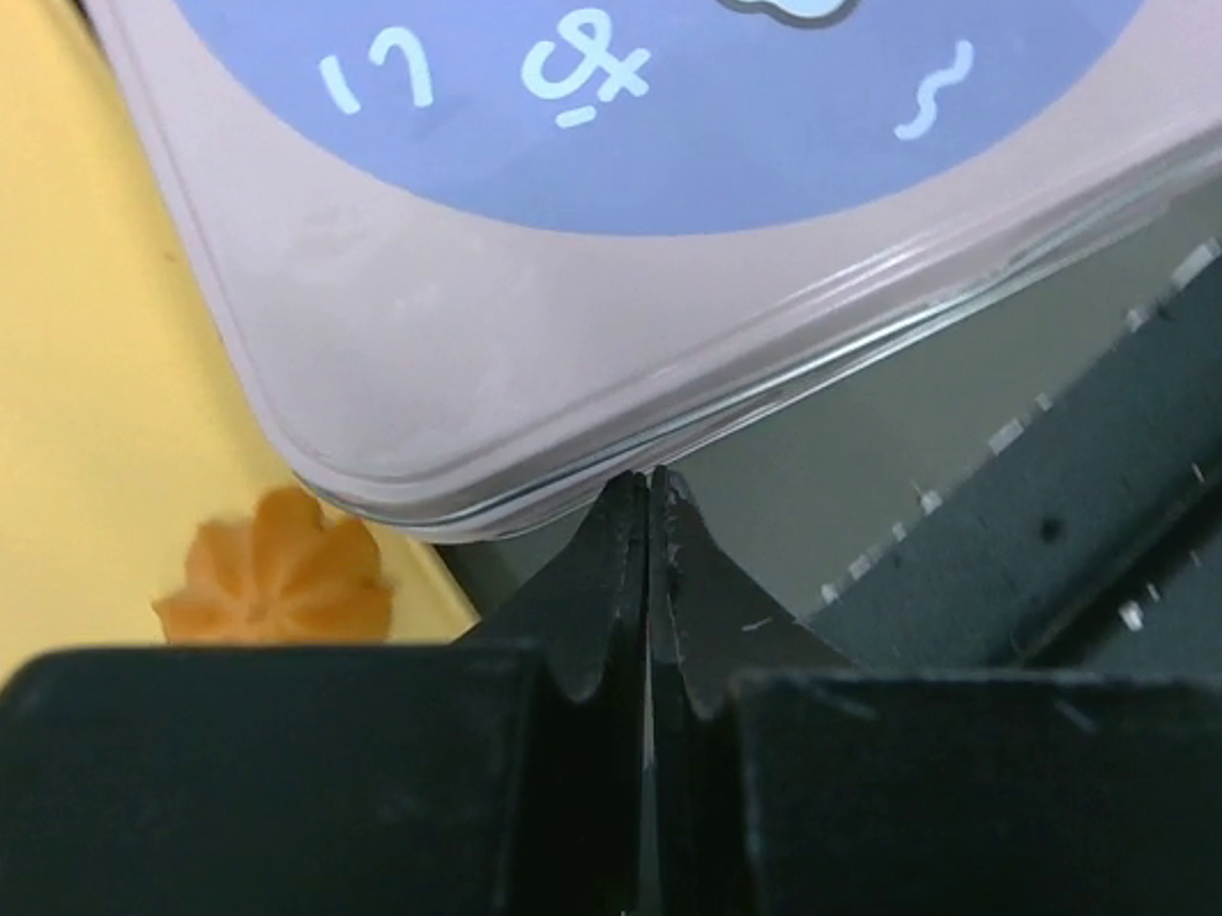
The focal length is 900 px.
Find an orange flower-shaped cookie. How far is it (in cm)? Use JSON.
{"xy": [286, 574], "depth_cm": 16.1}
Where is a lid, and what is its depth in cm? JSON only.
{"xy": [551, 134], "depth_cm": 11.6}
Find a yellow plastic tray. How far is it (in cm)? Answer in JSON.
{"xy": [74, 429], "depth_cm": 17.1}
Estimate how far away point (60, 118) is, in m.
0.181
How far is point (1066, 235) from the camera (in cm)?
12.4
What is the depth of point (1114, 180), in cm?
11.5
